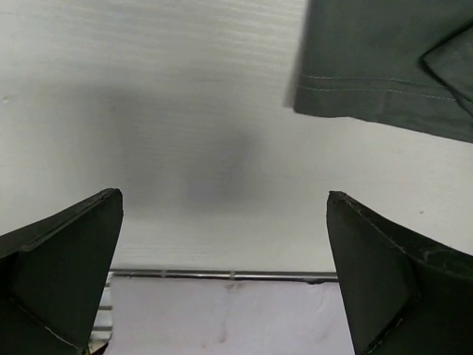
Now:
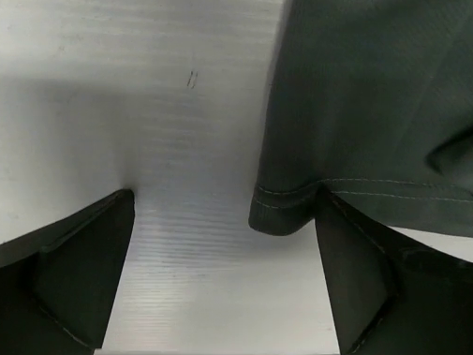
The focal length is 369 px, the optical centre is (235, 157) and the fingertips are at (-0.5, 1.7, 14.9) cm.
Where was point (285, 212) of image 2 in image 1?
[327, 95]
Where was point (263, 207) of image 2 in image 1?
[308, 90]
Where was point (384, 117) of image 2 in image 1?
[388, 25]
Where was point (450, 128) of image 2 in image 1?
[435, 35]
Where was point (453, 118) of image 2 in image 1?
[436, 27]
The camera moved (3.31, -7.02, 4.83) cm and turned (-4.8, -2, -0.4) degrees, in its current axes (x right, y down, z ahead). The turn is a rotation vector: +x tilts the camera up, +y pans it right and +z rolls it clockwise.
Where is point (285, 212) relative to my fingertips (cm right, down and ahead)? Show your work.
Same point in image 1: (327, 95)
Lens distortion: small
With the camera's turn undone = (327, 95) rotated by (4.8, 2, 0.4) degrees = (343, 63)
Shift in y = 63 - 212 = -149 px
Pixels from centre = 63 - 157 = -94 px
Depth = (focal length × move down - pixels from centre × move ahead) / shift = (369 × (-7.02) - (-94) × 4.83) / (-149) = (-2590.38 - (-454.02)) / (-149) = -2136.36 / (-149) = 14.3 cm
Right of the camera = (x - centre x) × depth / focal length = (285 - 235) × 14.3 / 369 = 1.9 cm
Down from the camera = (y - centre y) × depth / focal length = (212 - 157) × 14.3 / 369 = 2.1 cm
Offset = (right, down, depth) - fingertips = (1.9, 2.1, 14.3) - (-0.5, 1.7, 14.9) = (2.4, 0.4, -0.6) cm
Between the fingers? maybe
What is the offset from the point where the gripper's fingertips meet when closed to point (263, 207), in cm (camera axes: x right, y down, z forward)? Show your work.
Same point in image 1: (308, 90)
Lens distortion: small
With the camera's turn undone = (308, 90) rotated by (4.8, 2, 0.4) degrees = (324, 57)
Shift in y = 57 - 207 = -150 px
Pixels from centre = 57 - 157 = -100 px
Depth = (focal length × move down - pixels from centre × move ahead) / shift = (369 × (-7.02) - (-100) × 4.83) / (-150) = (-2590.38 - (-483)) / (-150) = -2107.38 / (-150) = 14.0 cm
Right of the camera = (x - centre x) × depth / focal length = (263 - 235) × 14.0 / 369 = 1.1 cm
Down from the camera = (y - centre y) × depth / focal length = (207 - 157) × 14.0 / 369 = 1.9 cm
Offset = (right, down, depth) - fingertips = (1.1, 1.9, 14.0) - (-0.5, 1.7, 14.9) = (1.6, 0.2, -0.9) cm
Between the fingers? yes
